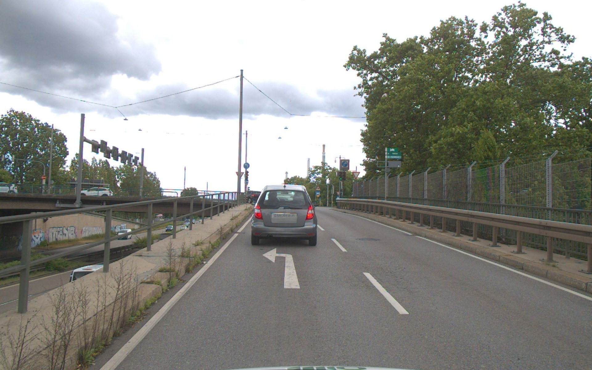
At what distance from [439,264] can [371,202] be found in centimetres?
1932

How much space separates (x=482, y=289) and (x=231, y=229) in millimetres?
10489

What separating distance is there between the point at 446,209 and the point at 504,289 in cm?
865

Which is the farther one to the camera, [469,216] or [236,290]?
[469,216]

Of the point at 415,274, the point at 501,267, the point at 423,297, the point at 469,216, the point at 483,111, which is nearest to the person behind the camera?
the point at 423,297

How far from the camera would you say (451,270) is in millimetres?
9559

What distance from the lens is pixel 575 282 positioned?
8.25 m

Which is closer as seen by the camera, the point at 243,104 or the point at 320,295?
the point at 320,295

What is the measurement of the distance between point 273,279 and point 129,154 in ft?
200

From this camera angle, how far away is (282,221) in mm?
12450

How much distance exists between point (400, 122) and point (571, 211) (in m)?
22.0

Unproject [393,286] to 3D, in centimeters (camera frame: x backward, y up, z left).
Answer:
(-789, -158, -146)

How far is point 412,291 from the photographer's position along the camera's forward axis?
760 cm

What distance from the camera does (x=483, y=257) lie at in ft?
37.6

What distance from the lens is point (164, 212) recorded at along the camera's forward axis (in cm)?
5115

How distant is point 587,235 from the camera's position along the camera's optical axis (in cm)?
883

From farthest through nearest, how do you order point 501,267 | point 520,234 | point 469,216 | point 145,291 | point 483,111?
point 483,111 > point 469,216 > point 520,234 > point 501,267 > point 145,291

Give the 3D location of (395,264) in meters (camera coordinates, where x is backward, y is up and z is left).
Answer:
(-10.29, -1.62, -1.96)

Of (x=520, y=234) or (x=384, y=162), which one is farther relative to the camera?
(x=384, y=162)

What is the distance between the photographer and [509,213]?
44.6 feet

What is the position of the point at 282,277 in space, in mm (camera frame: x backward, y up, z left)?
(-8420, -1548, 315)

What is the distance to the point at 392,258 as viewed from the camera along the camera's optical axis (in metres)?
11.2

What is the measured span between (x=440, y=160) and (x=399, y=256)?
18.7 meters
